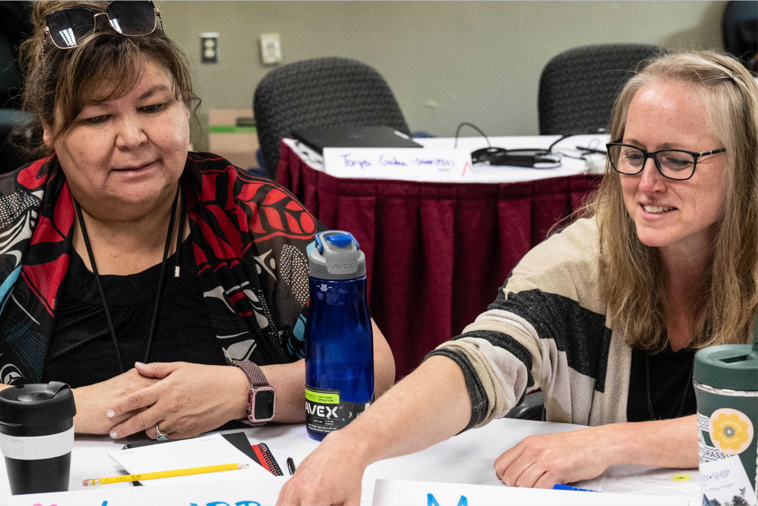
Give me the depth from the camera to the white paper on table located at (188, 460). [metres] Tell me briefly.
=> Depth: 1.4 meters.
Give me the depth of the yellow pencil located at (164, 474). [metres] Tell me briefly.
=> Depth: 1.4 meters.
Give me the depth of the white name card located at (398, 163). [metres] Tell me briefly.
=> Depth: 2.5 meters.
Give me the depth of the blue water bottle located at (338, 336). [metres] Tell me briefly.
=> Depth: 1.5 meters.
